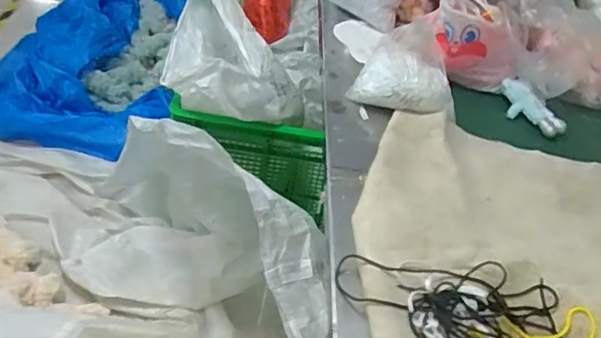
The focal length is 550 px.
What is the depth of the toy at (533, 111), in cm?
125.1
